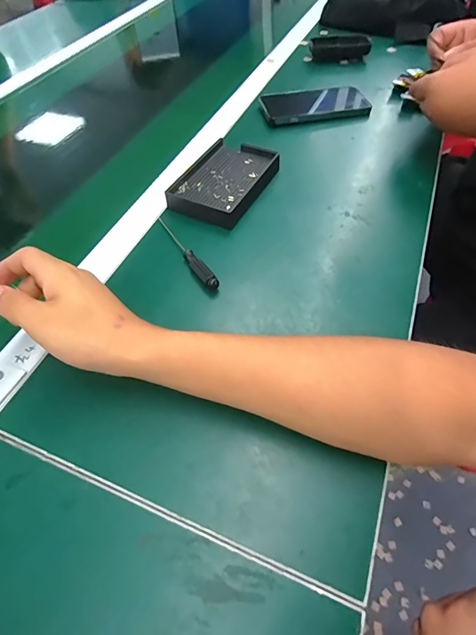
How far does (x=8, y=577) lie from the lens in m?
0.245

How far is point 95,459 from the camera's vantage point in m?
0.282

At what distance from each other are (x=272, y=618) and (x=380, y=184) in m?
0.456

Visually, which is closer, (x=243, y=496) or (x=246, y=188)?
(x=243, y=496)

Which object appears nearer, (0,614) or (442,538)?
(0,614)

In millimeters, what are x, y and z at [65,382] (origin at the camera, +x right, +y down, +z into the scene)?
(-152, 58, 328)

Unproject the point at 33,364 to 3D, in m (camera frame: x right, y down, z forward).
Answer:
(-0.181, 0.041, 0.329)

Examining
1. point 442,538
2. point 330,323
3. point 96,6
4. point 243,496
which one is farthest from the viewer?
point 96,6

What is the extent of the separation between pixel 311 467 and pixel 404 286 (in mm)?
203

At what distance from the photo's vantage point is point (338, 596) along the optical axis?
8.85 inches

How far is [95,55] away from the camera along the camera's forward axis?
5.871 ft

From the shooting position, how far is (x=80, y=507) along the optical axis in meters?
0.263

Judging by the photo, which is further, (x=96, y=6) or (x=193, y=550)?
(x=96, y=6)

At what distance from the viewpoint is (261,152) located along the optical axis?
1.572ft

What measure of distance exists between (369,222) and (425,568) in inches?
31.67

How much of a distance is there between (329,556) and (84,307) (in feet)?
0.783

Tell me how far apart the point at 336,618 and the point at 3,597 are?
0.683 ft

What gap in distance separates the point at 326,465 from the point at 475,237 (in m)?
0.446

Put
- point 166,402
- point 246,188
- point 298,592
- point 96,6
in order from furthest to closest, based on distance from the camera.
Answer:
point 96,6 > point 246,188 > point 166,402 > point 298,592

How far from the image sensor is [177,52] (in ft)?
3.772

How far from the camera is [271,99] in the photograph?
0.583m

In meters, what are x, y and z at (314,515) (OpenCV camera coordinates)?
(0.052, 0.134, 0.253)

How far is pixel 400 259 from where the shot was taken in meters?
0.389
